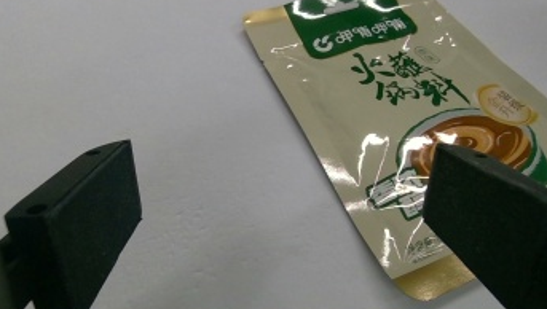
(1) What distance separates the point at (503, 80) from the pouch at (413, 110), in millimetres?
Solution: 62 millimetres.
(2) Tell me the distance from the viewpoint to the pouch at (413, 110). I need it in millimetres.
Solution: 175 millimetres.
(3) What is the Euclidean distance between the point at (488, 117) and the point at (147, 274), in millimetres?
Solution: 172 millimetres.
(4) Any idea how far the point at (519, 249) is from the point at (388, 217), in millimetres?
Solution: 72 millimetres.
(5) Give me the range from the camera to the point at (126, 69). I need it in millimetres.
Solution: 193 millimetres.
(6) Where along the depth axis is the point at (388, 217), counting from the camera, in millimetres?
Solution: 145 millimetres.
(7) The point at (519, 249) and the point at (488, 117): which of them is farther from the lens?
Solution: The point at (488, 117).
